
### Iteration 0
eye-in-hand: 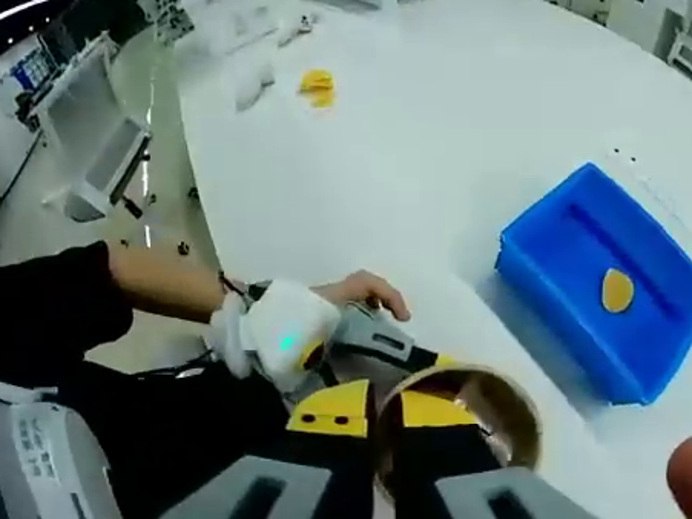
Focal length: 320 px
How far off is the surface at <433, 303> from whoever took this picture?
about 13.4 in
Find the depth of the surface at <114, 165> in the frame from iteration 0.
about 42.3 in

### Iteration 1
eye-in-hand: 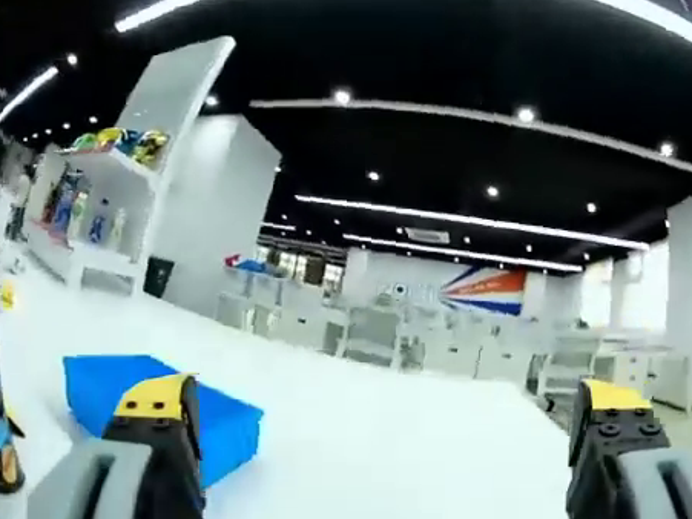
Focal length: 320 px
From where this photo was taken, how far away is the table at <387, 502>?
about 11.6 in

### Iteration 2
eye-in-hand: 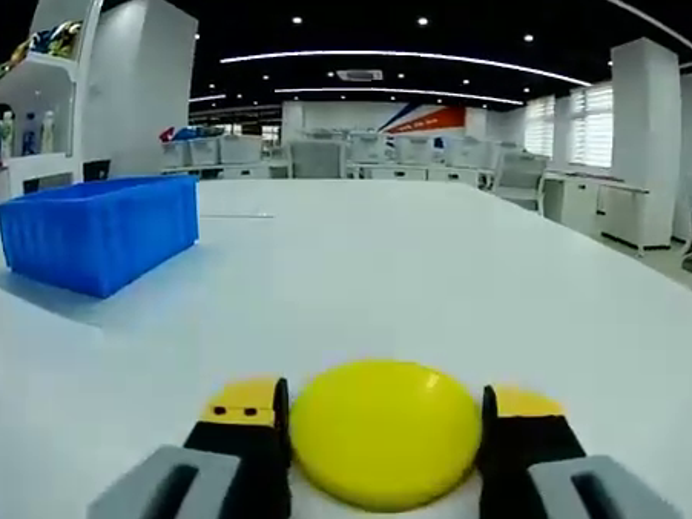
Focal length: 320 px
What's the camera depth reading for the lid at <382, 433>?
about 3.3 in
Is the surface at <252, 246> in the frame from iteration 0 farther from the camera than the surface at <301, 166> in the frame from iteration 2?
no
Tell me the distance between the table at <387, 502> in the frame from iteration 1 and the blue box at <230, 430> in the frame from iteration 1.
about 7.5 in

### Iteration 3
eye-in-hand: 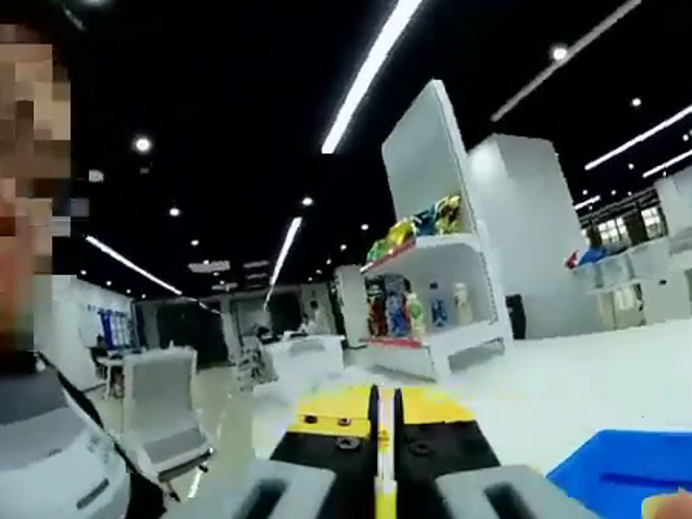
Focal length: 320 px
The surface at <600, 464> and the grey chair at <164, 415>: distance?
about 61.9 in
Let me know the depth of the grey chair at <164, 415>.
about 47.6 in
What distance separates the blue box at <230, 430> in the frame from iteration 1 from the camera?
about 11.7 in

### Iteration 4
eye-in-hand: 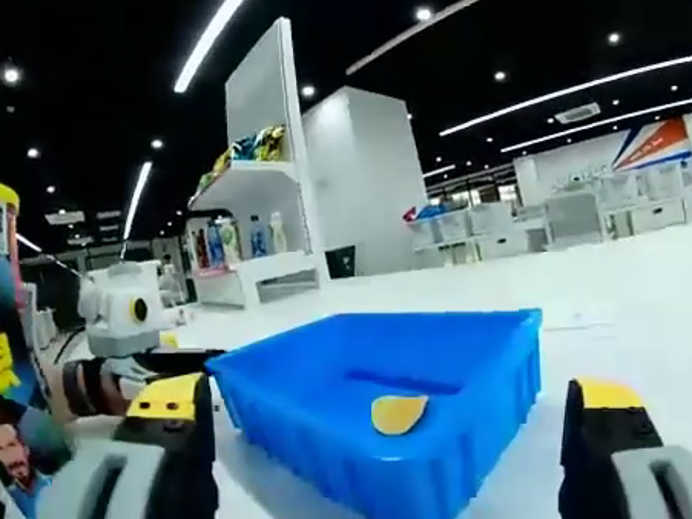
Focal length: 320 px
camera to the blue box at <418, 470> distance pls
about 4.0 in
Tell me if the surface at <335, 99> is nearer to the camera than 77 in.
no
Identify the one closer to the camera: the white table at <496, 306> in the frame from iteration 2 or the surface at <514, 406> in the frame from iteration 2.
the surface at <514, 406> in the frame from iteration 2
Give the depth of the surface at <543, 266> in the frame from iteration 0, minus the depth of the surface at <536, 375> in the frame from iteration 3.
-18.3 in
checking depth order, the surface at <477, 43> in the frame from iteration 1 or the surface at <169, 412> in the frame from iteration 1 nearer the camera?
the surface at <169, 412> in the frame from iteration 1
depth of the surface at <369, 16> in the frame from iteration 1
about 75.7 in
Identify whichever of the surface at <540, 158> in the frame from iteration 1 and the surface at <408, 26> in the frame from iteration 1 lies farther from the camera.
the surface at <540, 158> in the frame from iteration 1
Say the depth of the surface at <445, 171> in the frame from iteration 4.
about 206.8 in
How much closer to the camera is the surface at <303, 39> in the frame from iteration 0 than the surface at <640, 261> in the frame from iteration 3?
38.0 in
